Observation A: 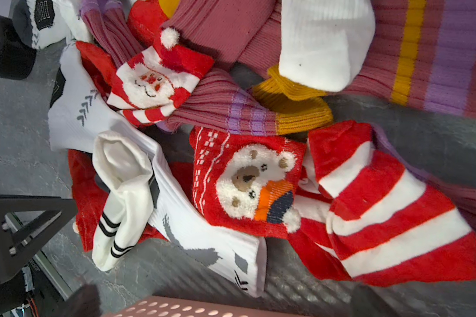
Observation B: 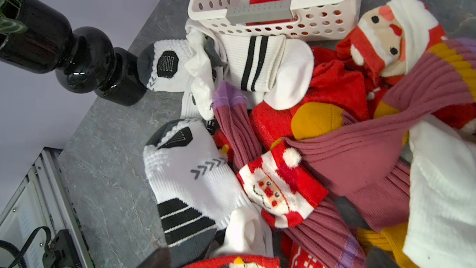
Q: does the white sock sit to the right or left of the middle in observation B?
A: right
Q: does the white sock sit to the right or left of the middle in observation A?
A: right
